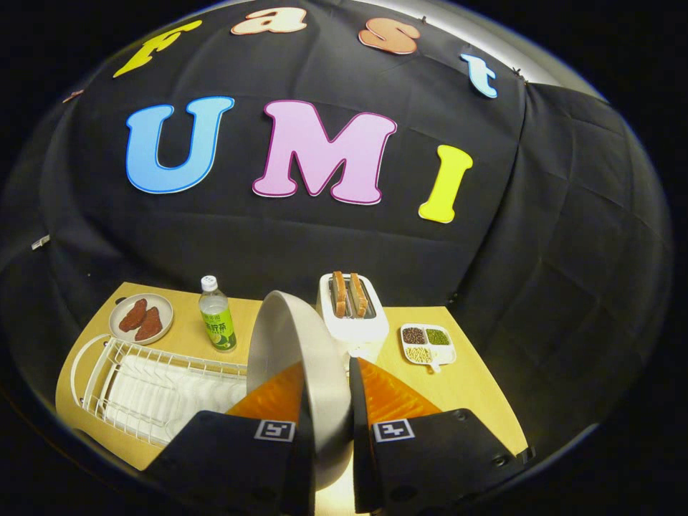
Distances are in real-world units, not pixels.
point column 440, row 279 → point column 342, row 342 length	0.644 m
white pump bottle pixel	Not in view
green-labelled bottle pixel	column 216, row 315
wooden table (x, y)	column 474, row 387
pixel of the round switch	Not found
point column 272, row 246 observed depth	0.609 m
